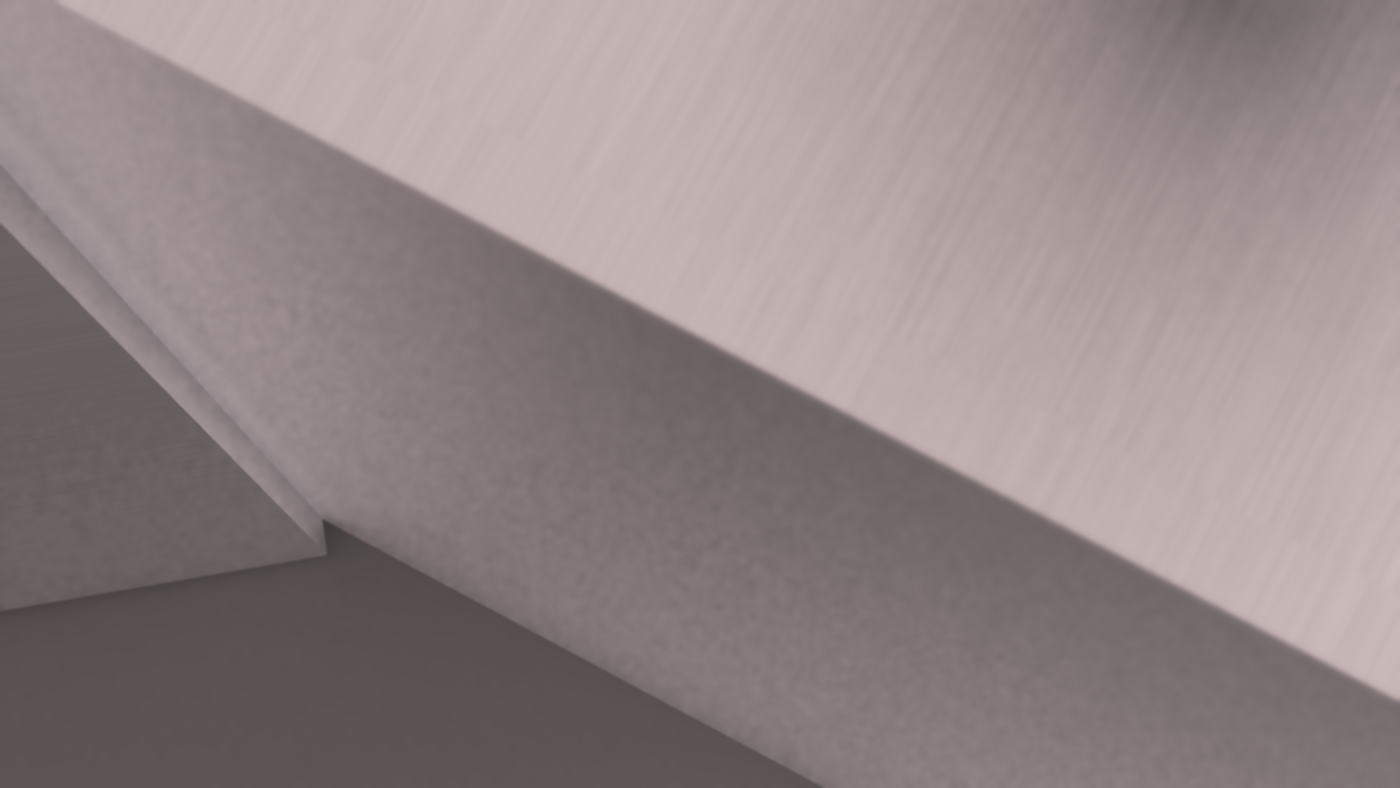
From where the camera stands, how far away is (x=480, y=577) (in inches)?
23.41

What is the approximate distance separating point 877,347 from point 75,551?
0.401 meters

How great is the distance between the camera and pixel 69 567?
62.1cm

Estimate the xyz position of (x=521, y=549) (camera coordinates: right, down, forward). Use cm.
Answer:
(-3.3, 2.9, 49.0)

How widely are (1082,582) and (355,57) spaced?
8.3 centimetres

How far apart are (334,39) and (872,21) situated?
49mm

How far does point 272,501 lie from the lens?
23.02 inches

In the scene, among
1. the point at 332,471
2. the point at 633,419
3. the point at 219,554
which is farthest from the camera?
the point at 219,554

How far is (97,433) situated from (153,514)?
0.089m

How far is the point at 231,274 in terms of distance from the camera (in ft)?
1.142

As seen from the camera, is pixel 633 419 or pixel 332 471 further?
pixel 332 471

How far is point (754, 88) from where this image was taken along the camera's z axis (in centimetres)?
24.1

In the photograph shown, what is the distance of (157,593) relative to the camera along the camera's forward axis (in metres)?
0.670

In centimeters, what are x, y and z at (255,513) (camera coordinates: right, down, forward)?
(-9.9, 2.7, 59.5)

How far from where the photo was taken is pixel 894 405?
0.235m

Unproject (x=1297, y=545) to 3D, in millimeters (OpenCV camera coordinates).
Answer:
(52, 13, 232)

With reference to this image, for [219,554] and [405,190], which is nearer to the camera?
[405,190]

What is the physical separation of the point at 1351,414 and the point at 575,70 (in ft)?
0.247

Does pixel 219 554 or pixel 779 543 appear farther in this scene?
pixel 219 554

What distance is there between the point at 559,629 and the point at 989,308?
0.391m

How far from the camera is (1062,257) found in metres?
0.238

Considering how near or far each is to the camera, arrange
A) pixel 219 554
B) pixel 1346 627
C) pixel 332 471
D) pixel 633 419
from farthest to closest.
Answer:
pixel 219 554
pixel 332 471
pixel 633 419
pixel 1346 627

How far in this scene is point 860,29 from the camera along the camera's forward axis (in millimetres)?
242
